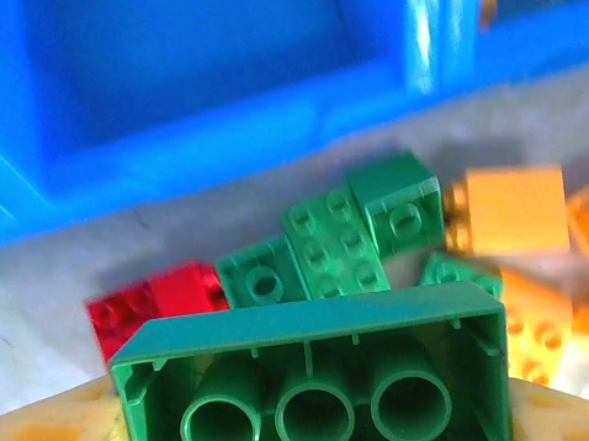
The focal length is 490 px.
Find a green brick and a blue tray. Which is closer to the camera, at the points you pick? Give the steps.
Green brick: at (366, 400), depth ≈ 8.4 cm
Blue tray: at (109, 69), depth ≈ 22.4 cm
Depths: 8.4 < 22.4
Answer: green brick
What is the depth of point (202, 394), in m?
0.078
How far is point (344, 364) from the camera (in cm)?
8.8
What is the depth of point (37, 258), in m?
0.218
